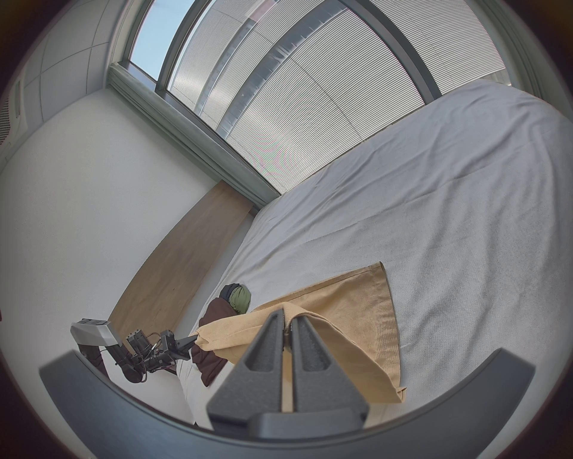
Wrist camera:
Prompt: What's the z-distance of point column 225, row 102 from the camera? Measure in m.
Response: approx. 0.955 meters

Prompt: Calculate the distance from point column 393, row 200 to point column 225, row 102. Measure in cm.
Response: approx. 134.6 centimeters

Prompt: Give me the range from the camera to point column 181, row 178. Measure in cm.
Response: approx. 114.1 centimeters

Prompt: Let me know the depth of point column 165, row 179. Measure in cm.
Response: approx. 104.3 centimeters

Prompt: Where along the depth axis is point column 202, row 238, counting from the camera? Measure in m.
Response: approx. 1.064 meters

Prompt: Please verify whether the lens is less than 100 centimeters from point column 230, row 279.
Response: yes

